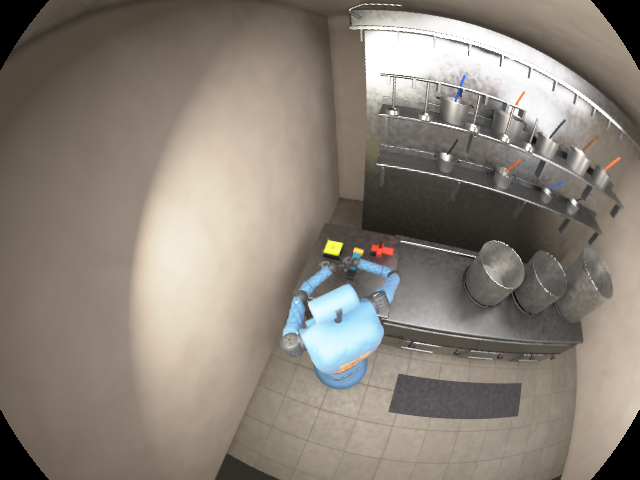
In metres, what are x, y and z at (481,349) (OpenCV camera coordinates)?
(1.617, 1.096, 1.568)

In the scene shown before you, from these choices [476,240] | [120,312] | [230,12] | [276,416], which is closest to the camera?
[120,312]

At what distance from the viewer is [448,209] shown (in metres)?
2.352

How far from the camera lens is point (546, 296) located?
1.082m

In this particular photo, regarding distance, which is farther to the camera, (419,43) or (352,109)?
(352,109)

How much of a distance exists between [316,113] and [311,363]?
277.4 cm

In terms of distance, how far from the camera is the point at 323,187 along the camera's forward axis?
2.923 meters

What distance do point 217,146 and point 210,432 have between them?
7.353ft

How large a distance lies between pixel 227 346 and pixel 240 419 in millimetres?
1188

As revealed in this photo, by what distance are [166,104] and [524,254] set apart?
4.155 metres

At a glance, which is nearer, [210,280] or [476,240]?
[210,280]

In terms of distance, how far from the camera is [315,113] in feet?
6.956

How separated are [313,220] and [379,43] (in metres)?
2.177

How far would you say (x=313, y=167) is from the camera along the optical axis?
2423mm

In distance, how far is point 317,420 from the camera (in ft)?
5.635

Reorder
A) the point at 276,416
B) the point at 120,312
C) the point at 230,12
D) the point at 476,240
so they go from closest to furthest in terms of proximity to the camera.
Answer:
1. the point at 120,312
2. the point at 230,12
3. the point at 276,416
4. the point at 476,240

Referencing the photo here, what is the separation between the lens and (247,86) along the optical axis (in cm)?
107.0

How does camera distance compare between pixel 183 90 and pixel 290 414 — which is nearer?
pixel 183 90

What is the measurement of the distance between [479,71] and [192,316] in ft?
9.346

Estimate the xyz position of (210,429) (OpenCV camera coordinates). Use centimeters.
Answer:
(-95.0, 164.4, 121.0)

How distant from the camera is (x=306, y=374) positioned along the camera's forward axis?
2071 millimetres

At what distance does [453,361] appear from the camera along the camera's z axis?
1.923m

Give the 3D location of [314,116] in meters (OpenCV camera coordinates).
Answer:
(-0.060, -1.345, 2.116)
